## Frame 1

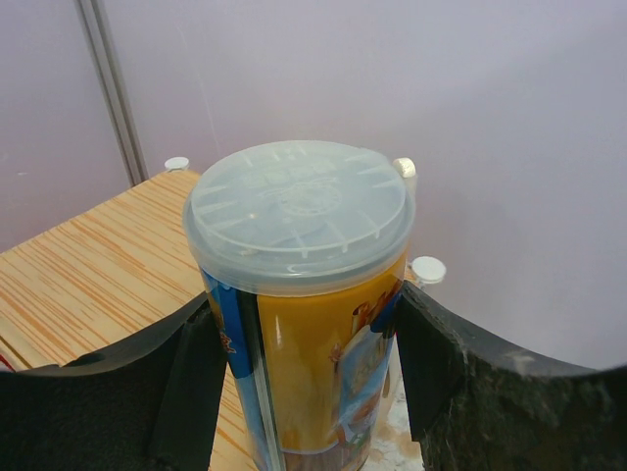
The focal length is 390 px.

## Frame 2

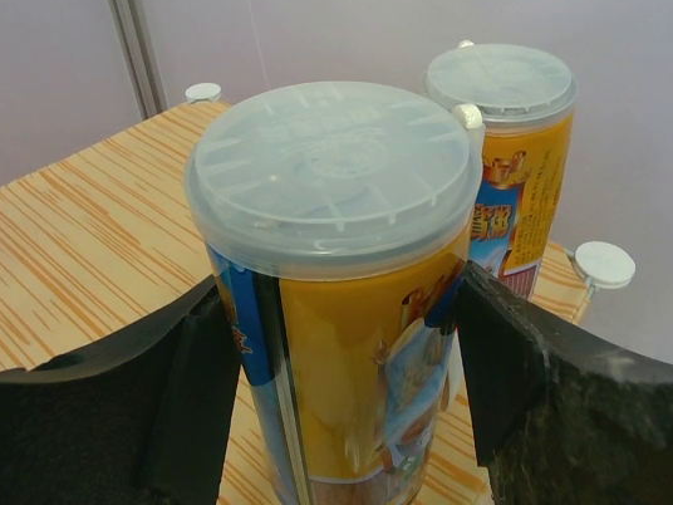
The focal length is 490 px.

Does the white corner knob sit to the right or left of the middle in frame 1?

right

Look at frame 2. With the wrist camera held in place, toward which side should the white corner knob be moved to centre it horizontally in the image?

left

